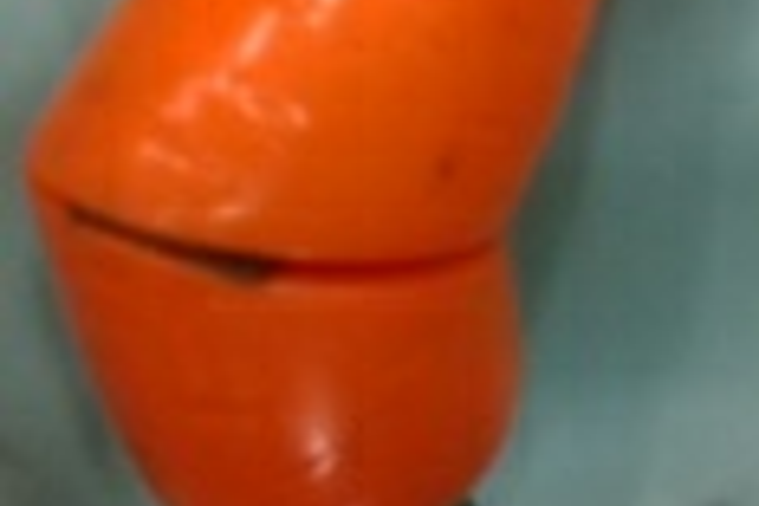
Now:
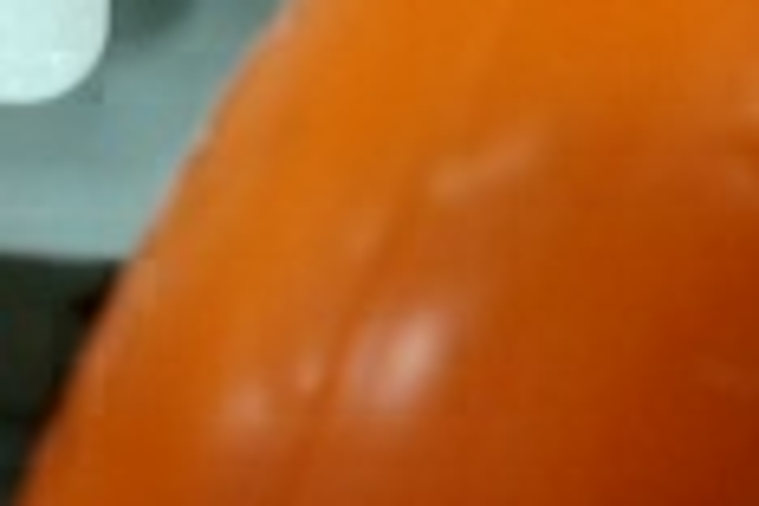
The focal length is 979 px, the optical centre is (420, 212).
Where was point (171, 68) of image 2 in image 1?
out of view
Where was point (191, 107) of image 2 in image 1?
out of view
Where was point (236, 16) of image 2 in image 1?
out of view
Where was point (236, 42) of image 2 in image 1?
out of view
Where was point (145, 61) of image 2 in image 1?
out of view
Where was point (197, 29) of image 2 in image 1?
out of view
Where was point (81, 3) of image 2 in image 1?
out of view
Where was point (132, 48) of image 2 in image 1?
out of view
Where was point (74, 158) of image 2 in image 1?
out of view
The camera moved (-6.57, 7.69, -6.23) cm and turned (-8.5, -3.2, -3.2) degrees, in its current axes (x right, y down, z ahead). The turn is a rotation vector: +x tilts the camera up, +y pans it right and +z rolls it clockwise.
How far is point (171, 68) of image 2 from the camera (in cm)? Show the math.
In image 1: out of view, so can't triangulate
Depth: about 20.2 cm
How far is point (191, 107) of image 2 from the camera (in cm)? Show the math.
In image 1: out of view, so can't triangulate
Depth: about 20.6 cm
